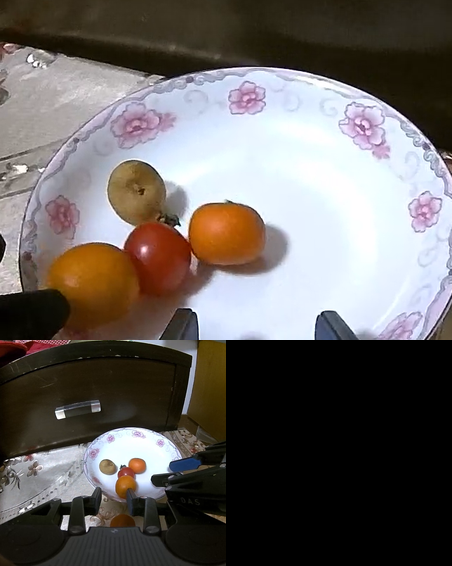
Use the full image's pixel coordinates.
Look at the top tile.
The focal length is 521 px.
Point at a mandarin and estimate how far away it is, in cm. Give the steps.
Pixel: (227, 233)
Edges: (188, 234), (265, 234)
Apparent size = 265 - 188 = 77 px
Actual size ≈ 3.1 cm
Distance = focal length × actual size / apparent size = 521 × 3.1 / 77 = 21.0 cm
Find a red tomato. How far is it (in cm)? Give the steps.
Pixel: (159, 257)
Edges: (147, 222), (176, 292)
Apparent size = √((176 - 147)² + (292 - 222)²) = 76 px
Actual size ≈ 3.0 cm
Distance = focal length × actual size / apparent size = 521 × 3.0 / 76 = 20.6 cm
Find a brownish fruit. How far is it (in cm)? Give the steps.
Pixel: (136, 192)
Edges: (107, 199), (164, 184)
Apparent size = √((164 - 107)² + (199 - 184)²) = 59 px
Actual size ≈ 2.6 cm
Distance = focal length × actual size / apparent size = 521 × 2.6 / 59 = 23.0 cm
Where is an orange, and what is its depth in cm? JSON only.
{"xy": [92, 283], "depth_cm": 17.1}
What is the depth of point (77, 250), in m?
0.178
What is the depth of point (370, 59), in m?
0.255
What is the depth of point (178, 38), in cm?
29.2
